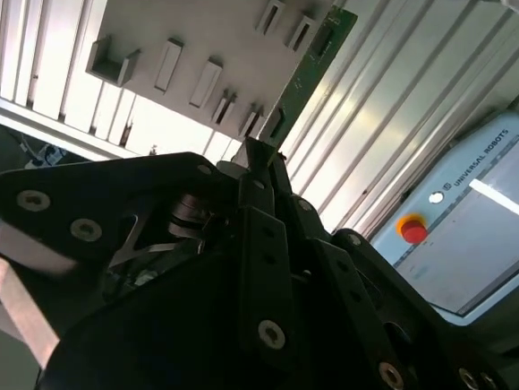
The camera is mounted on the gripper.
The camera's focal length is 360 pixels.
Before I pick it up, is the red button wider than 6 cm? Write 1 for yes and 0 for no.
0

